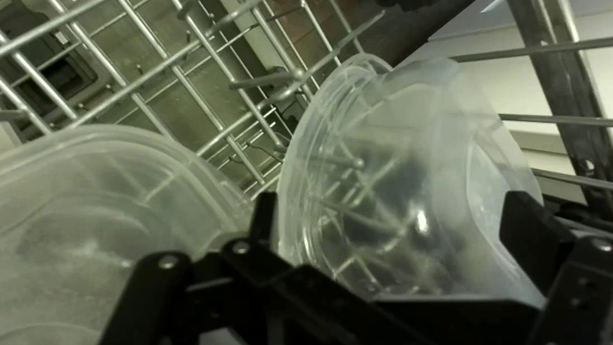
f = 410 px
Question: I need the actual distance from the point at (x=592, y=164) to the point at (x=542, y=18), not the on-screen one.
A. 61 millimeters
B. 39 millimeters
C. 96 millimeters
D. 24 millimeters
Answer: C

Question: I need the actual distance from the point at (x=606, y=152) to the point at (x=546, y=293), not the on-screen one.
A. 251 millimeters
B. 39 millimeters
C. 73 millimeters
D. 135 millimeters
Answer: D

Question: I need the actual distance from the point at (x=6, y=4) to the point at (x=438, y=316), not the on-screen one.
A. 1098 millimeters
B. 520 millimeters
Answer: B

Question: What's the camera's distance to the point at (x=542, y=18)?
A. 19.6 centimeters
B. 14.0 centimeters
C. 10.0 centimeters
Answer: A

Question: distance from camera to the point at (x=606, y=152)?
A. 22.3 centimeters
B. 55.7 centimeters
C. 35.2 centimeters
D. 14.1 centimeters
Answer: A

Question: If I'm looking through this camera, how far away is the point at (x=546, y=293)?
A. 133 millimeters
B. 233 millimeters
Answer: A

